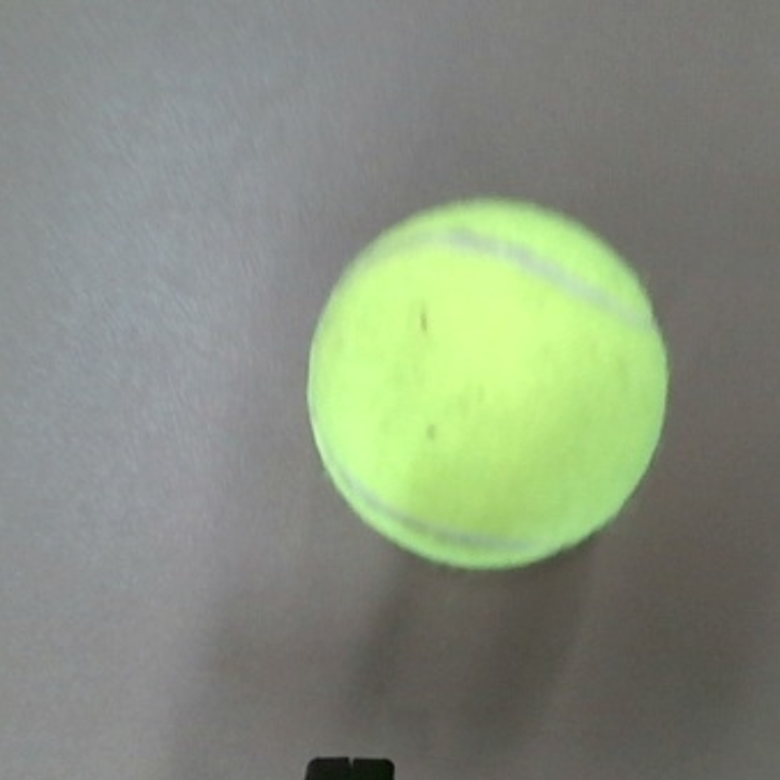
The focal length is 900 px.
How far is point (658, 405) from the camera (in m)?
0.152
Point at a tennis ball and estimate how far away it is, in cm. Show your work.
Pixel: (492, 358)
Edges: (405, 548), (570, 220)
Apparent size = sqrt((570 - 405)^2 + (548 - 220)^2) = 367 px
Physical size ≈ 6.0 cm
Distance = focal length * physical size / apparent size = 900 * 6.0 / 367 = 14.7 cm
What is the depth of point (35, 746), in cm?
20.4
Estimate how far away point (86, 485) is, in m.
0.198
